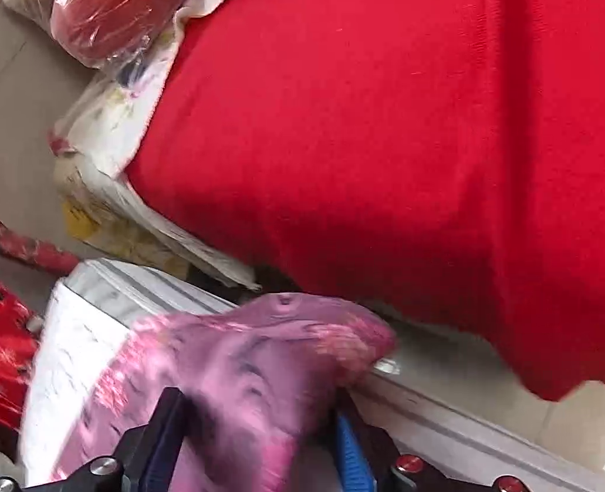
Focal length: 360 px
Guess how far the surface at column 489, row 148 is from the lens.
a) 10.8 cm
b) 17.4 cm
a
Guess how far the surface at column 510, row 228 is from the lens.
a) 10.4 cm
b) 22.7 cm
a
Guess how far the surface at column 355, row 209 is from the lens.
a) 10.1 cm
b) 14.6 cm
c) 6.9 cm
b
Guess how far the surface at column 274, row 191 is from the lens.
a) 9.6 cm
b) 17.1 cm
b
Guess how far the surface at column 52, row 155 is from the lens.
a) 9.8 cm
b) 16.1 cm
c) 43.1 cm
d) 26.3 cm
c
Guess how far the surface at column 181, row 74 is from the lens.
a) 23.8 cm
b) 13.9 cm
a
